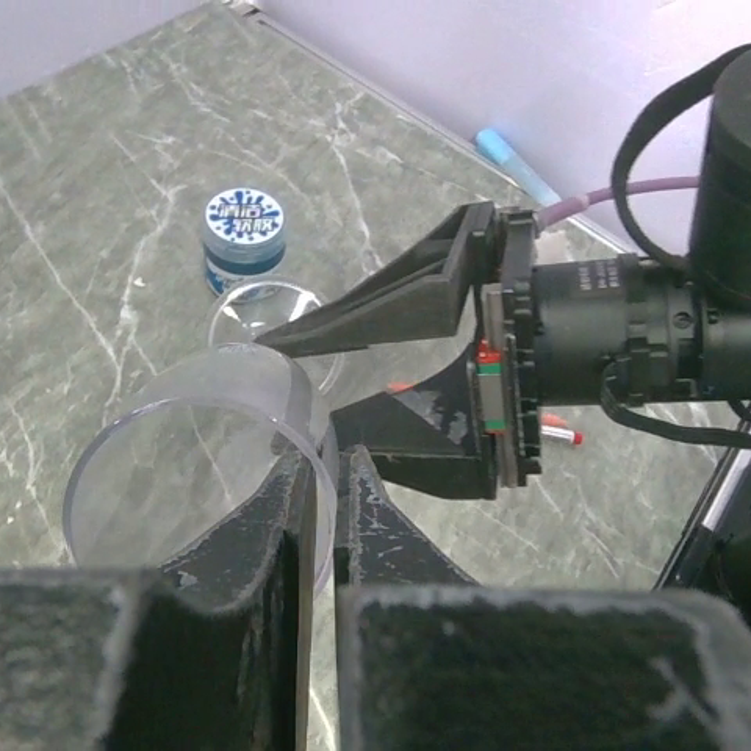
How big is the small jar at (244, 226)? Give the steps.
Physical size ≈ 7.1 cm
Edges: (244, 188), (244, 279)
Size in the image = 279 - 188 = 91 px
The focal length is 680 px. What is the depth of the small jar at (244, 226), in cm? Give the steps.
Depth = focal length * physical size / size in the image = 680 * 7.1 / 91 = 53.1 cm
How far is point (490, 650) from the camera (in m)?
0.032
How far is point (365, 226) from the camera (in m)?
0.616
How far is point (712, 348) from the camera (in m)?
0.228
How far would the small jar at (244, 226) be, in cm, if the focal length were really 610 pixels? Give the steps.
Depth = focal length * physical size / size in the image = 610 * 7.1 / 91 = 47.6 cm
